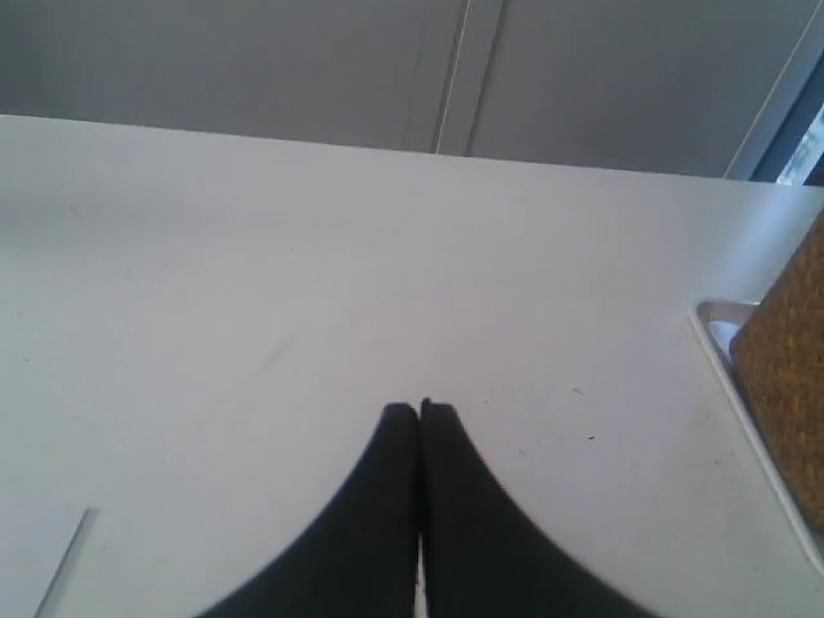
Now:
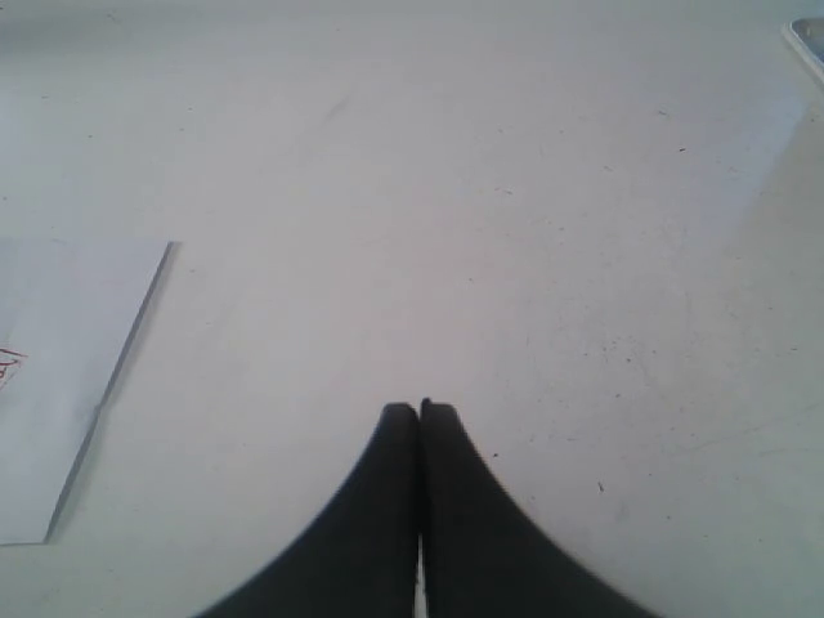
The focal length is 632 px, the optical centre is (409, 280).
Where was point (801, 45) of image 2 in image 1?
[696, 332]
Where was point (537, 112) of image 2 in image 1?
[461, 378]
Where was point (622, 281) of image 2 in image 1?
hidden
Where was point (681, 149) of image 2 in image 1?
[585, 440]
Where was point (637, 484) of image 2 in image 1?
out of view
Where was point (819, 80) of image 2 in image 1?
[709, 373]
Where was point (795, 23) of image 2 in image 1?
[693, 307]
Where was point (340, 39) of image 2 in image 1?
[291, 267]
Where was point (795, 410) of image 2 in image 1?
out of view
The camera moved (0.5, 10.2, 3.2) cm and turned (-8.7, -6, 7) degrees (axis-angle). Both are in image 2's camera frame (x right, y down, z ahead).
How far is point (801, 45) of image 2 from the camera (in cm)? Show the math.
Match in image 1: (696, 332)
Lens distortion: small
Without the rotation = (696, 332) rotated by (8.7, 6, -7) degrees = (780, 194)
Disparity in y = 194 - 45 = 149 px
Pixels from centre = 194 - 280 = -86 px
Depth = (focal length * move down - pixels from centre * move ahead) / disparity = (632 * 10.2 - (-86) * 3.2) / 149 = (6446.4 - (-275.2)) / 149 = 6721.6 / 149 = 45.1 cm
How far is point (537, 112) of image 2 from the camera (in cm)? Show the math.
Match in image 1: (461, 378)
Lens distortion: small
Without the rotation = (461, 378) rotated by (8.7, 6, -7) degrees = (533, 271)
Disparity in y = 271 - 112 = 159 px
Pixels from centre = 271 - 280 = -9 px
Depth = (focal length * move down - pixels from centre * move ahead) / disparity = (632 * 10.2 - (-9) * 3.2) / 159 = (6446.4 - (-28.8)) / 159 = 6475.2 / 159 = 40.7 cm
